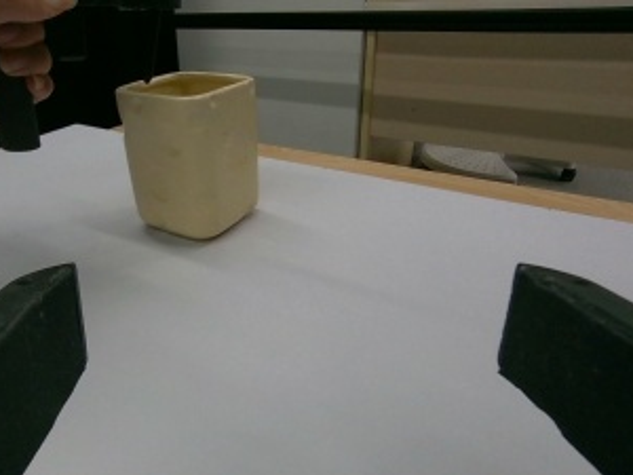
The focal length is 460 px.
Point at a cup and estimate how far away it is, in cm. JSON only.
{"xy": [186, 110], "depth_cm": 29.6}
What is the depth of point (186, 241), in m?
0.35
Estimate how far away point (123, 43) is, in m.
1.33
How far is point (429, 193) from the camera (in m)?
0.41
